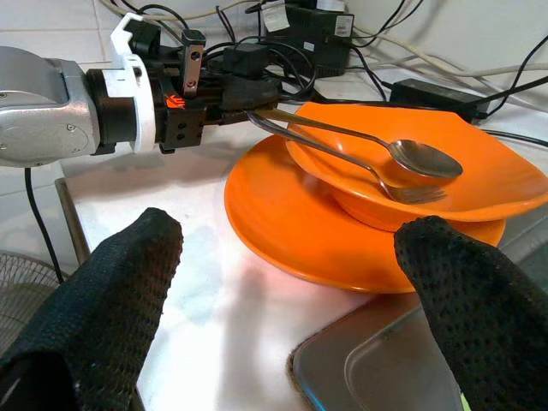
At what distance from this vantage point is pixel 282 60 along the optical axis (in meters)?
0.561

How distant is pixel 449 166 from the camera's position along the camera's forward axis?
0.962 ft

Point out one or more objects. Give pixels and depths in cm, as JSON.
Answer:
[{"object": "fork", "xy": [410, 194], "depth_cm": 29.2}, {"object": "metal spoon", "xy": [419, 157], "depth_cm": 29.8}]

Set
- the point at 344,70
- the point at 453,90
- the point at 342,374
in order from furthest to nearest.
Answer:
the point at 344,70 → the point at 453,90 → the point at 342,374

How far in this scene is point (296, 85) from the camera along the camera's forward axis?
572mm

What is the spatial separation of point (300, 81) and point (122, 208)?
0.363 meters

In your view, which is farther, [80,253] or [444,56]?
[444,56]

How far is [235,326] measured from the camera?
0.201m

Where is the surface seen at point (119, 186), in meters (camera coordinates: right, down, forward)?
(-0.140, -0.015, 0.308)

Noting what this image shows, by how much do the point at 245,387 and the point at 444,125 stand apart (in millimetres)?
282

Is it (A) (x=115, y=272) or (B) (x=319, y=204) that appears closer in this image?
(A) (x=115, y=272)

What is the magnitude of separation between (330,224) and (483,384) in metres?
0.200

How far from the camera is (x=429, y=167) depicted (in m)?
0.292

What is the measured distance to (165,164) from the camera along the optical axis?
1.118ft

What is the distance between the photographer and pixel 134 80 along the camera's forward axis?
215 millimetres

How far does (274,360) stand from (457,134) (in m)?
0.255

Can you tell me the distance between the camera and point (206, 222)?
0.892 feet

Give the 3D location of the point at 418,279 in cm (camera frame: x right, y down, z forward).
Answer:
(3.9, 2.1, 9.1)
